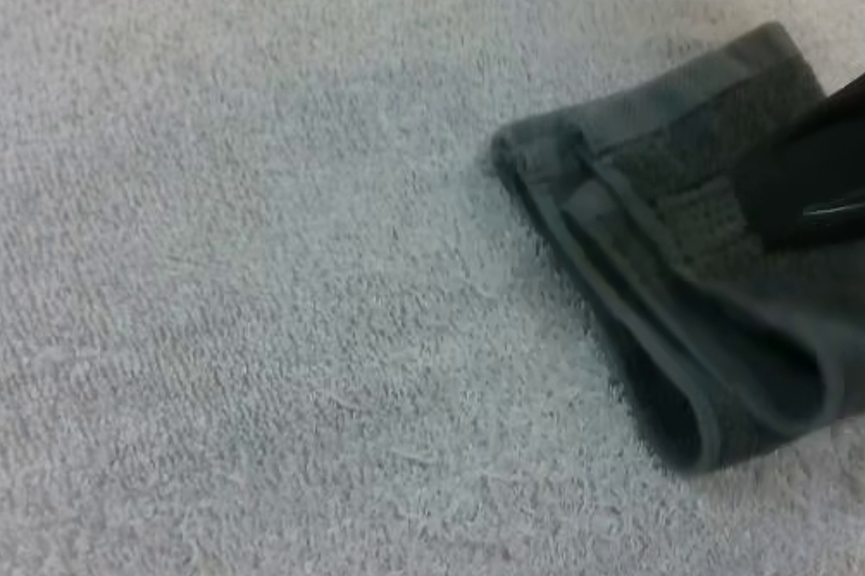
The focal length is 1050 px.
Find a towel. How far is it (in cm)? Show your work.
Pixel: (741, 345)
Edge pixels: (645, 85), (832, 421)
Apparent span = √((832 − 645)² + (421 − 85)²) = 385 px
Actual span ≈ 13.3 cm
Distance from the camera = focal length × actual span ÷ apparent span = 1050 × 13.3 ÷ 385 = 36.3 cm
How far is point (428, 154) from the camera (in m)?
0.332
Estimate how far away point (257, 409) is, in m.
0.276
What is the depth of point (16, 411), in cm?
24.9
